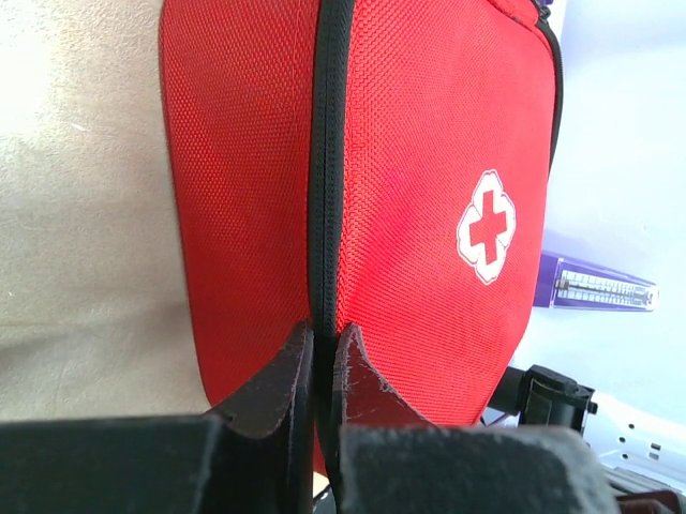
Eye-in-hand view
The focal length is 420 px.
- depth at the medicine kit at pixel (429, 161) (cm): 16
- the surface at (175, 162) camera depth (cm): 16
- the surface at (268, 125) vs the surface at (566, 105) nearer: surface at (268, 125)
